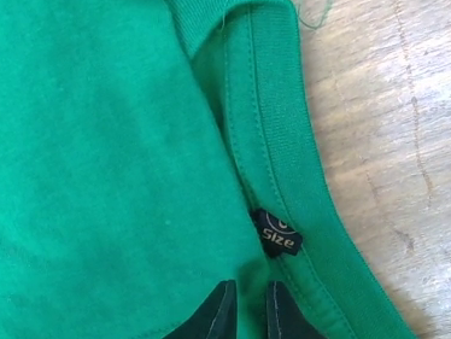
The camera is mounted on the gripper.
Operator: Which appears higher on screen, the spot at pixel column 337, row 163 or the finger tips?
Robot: The spot at pixel column 337, row 163.
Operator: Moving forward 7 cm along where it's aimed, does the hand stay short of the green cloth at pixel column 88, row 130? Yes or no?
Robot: No.
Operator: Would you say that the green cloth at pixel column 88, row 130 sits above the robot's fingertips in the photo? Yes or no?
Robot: Yes.
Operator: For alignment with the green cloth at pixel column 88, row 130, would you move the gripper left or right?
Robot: Left!
